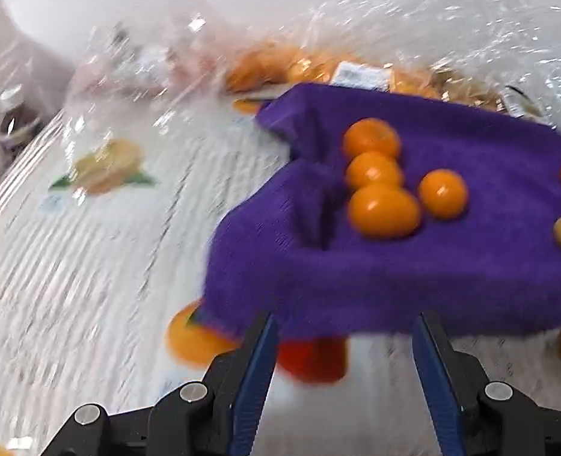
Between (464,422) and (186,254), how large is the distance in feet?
0.548

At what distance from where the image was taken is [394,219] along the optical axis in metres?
0.198

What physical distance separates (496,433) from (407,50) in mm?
406

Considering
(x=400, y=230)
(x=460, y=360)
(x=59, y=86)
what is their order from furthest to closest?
(x=59, y=86) → (x=400, y=230) → (x=460, y=360)

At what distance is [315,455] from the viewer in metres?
0.125

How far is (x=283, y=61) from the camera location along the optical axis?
1.245 feet

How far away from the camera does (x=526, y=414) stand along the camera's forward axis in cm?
5.9

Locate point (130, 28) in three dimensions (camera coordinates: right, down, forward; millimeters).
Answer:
(-150, -184, 294)

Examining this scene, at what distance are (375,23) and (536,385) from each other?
384 mm

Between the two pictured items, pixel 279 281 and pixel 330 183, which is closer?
pixel 279 281

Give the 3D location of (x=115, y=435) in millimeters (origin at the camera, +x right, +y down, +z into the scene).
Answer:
(-41, 48, 71)

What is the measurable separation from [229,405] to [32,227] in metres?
0.212

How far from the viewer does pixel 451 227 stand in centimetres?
22.1

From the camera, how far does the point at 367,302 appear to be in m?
0.158

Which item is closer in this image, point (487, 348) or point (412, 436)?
point (412, 436)

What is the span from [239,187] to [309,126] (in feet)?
0.215

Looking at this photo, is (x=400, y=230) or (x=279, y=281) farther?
(x=400, y=230)

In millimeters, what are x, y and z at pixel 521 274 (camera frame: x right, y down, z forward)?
(115, 23, 150)

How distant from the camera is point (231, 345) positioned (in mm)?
160

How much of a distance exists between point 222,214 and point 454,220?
151 millimetres

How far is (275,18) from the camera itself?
412mm

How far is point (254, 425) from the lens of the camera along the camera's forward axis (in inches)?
3.26

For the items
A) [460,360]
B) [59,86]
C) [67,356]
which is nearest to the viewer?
[460,360]
